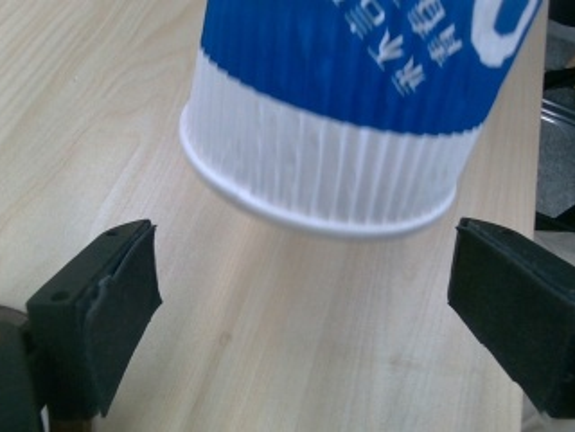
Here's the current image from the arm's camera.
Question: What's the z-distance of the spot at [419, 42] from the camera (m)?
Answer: 0.06 m

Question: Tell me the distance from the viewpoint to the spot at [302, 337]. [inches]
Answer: 7 in

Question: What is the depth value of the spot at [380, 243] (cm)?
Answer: 21 cm

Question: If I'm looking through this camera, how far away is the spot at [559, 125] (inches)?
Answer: 52 in

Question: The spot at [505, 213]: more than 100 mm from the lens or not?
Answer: yep

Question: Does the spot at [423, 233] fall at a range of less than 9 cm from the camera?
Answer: nope

